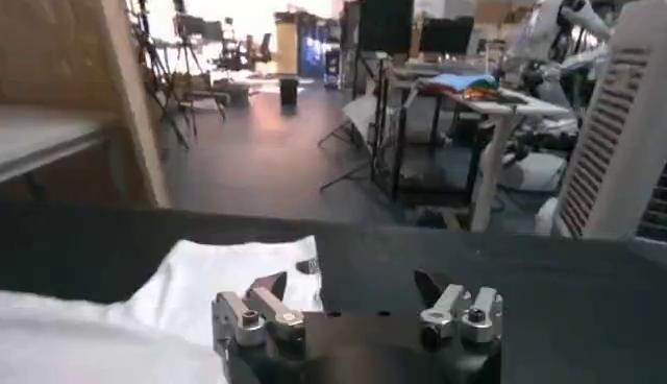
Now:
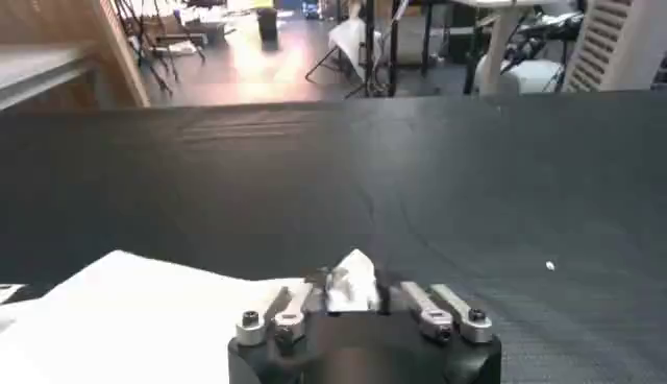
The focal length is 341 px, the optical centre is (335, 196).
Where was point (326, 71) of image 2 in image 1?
[338, 141]
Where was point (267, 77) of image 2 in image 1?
[281, 142]
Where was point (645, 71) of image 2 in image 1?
[636, 198]
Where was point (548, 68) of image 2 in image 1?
[553, 161]
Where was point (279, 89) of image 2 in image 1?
[291, 155]
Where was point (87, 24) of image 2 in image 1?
[112, 99]
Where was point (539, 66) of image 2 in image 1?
[544, 158]
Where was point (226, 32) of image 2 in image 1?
[249, 94]
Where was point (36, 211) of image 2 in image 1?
out of view
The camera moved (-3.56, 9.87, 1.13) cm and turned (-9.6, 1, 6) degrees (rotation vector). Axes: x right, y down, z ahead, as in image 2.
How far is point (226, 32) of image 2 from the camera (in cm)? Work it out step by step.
Match in image 1: (249, 94)
Lens distortion: small
Without the rotation = (249, 94) rotated by (9.6, -1, -6) degrees = (223, 38)
Shift in y = 38 - 32 = 6 px, too small to triangulate
Depth ≈ 515.6 cm
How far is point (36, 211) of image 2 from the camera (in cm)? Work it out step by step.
Match in image 1: out of view, so can't triangulate
Depth ≈ 29.3 cm
